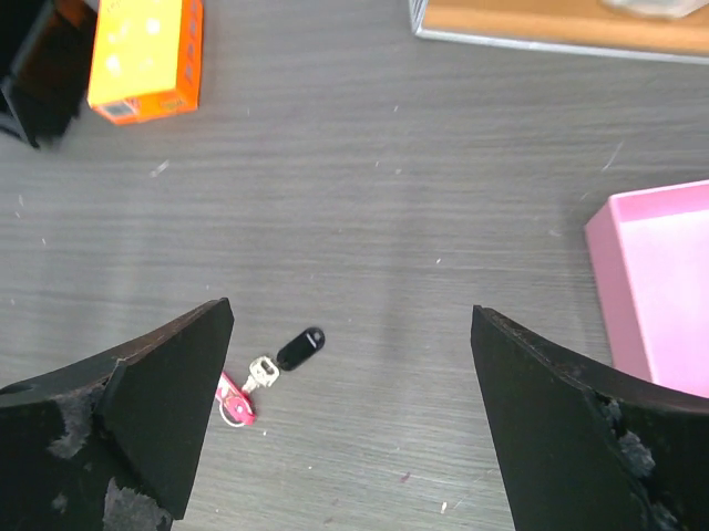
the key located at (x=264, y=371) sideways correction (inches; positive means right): -3
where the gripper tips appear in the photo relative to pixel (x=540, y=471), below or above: above
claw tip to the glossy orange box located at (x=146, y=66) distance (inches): 16
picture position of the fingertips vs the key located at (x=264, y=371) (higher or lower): higher
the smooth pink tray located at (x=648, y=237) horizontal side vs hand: right
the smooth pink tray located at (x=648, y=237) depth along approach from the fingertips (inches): 6
